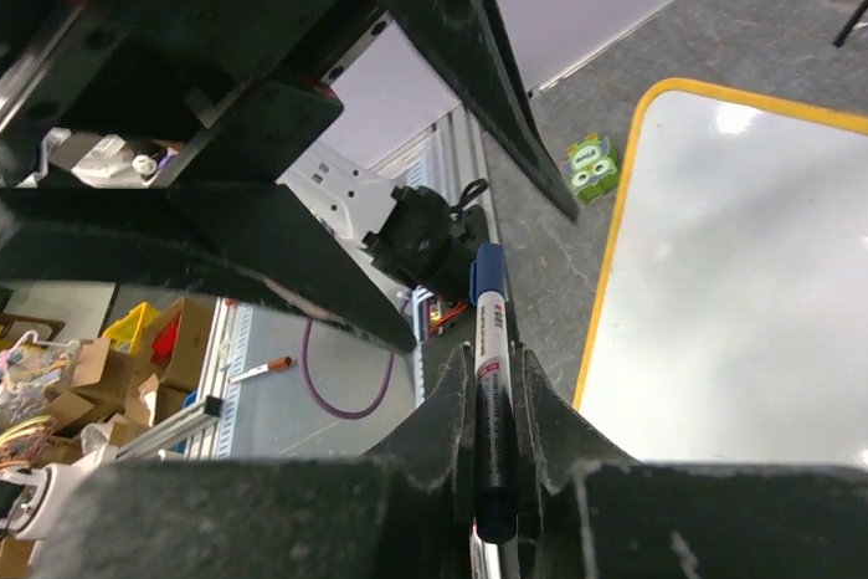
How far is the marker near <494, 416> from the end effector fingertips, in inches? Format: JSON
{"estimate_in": 2}

